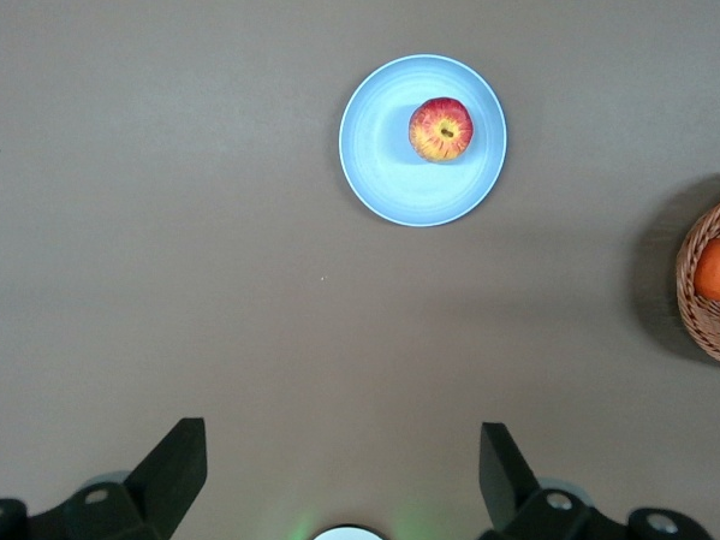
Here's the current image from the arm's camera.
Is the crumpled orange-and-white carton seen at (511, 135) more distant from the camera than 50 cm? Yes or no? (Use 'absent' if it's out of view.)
absent
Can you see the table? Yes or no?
yes
